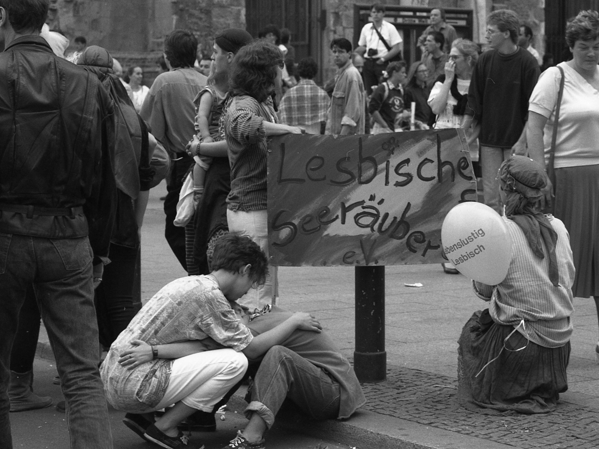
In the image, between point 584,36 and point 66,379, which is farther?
point 584,36

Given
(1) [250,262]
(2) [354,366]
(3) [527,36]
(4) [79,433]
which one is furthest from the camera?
(3) [527,36]

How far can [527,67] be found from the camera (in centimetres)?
1720

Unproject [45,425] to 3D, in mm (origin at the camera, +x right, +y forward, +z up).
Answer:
(-1263, 10659, -999)

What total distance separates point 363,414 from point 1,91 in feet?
10.2

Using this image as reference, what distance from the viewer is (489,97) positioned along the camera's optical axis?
17472 mm

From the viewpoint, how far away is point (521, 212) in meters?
10.4

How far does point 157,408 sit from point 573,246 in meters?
3.35

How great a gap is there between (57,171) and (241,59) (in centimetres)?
354

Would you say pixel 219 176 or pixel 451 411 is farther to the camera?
pixel 219 176

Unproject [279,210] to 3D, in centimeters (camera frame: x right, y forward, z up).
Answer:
(-10, 1081, 7)

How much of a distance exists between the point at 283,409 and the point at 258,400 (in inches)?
32.8

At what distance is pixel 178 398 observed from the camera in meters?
9.50

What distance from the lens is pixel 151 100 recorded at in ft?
47.0

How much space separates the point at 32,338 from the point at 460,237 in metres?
2.53

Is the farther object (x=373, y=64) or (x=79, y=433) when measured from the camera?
(x=373, y=64)

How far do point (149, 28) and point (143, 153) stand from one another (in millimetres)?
29333

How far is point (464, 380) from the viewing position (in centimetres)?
1027

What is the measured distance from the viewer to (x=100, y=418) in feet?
26.0

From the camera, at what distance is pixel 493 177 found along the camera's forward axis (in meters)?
17.9

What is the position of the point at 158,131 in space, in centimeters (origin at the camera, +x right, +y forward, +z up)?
(-95, 1433, 62)

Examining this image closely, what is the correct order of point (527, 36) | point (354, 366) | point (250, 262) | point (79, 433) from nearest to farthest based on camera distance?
1. point (79, 433)
2. point (250, 262)
3. point (354, 366)
4. point (527, 36)

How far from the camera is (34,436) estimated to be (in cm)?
1028
